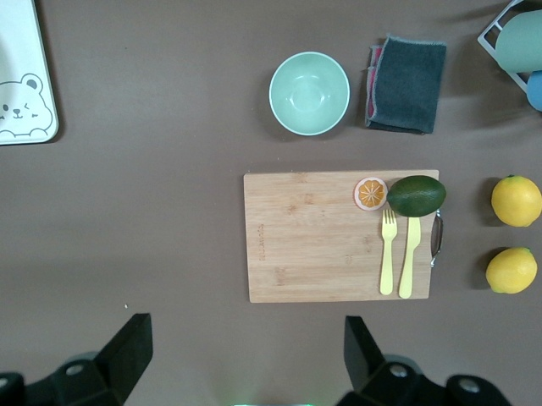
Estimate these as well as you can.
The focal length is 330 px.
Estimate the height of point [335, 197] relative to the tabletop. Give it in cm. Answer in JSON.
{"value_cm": 1.6}
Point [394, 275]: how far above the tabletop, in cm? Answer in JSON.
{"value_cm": 1.6}
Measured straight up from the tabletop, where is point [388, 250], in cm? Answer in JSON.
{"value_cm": 1.7}
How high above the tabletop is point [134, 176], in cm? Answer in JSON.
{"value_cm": 0.0}
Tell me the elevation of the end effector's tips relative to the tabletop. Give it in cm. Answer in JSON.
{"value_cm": 41.7}
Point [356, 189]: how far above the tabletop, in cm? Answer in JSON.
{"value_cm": 1.8}
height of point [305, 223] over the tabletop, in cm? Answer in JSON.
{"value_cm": 1.6}
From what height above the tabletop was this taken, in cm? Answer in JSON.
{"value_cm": 56.4}
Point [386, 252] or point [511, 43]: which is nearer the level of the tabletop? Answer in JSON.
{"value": "point [386, 252]"}
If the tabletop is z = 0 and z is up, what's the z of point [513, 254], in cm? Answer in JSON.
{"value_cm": 3.8}
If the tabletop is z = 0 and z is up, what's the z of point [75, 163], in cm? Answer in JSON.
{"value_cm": 0.0}
